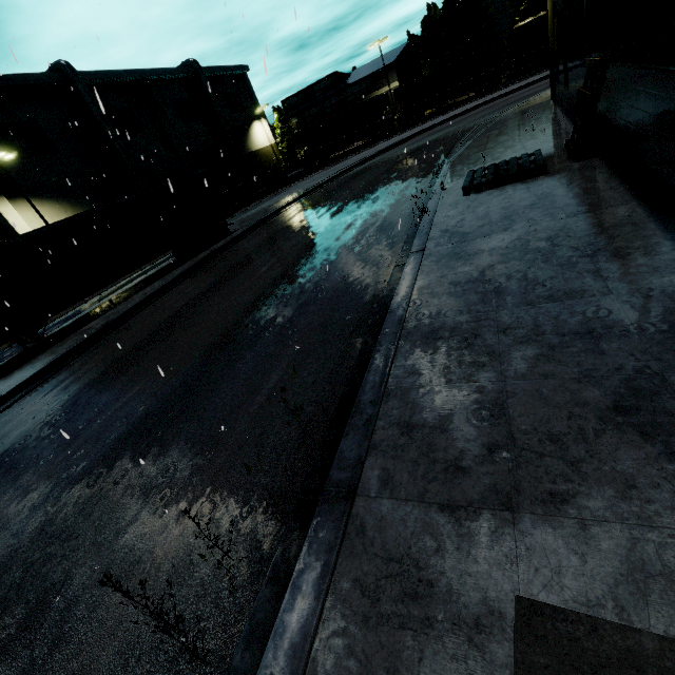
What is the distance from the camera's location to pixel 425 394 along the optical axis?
3701 mm

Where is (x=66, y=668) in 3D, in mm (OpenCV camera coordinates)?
(-2370, 2897, 2957)

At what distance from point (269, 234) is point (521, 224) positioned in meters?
13.0

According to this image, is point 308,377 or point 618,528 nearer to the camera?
point 618,528

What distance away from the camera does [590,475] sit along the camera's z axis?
2.46 metres

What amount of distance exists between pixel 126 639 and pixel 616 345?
5289 millimetres

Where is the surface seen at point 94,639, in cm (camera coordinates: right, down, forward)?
(-222, 275, 308)

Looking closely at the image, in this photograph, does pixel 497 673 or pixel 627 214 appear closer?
pixel 497 673

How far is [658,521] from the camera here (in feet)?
6.89

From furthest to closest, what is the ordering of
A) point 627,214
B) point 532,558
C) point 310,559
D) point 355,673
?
1. point 627,214
2. point 310,559
3. point 532,558
4. point 355,673

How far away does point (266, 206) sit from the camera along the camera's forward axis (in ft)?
85.6

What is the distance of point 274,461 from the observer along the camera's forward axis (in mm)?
4078

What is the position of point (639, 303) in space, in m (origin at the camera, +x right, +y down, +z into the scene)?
(3.28, -0.37, 3.66)

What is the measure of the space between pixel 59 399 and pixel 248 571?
831cm

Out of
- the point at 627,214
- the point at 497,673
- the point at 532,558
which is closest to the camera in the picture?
the point at 497,673

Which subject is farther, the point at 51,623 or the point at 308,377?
the point at 308,377

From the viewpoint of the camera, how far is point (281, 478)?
3.83 m

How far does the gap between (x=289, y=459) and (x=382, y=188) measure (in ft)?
49.6

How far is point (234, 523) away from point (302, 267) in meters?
7.88

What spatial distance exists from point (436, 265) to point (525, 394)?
11.9ft

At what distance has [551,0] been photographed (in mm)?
15523

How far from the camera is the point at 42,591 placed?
12.3 feet

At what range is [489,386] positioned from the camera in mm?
3471
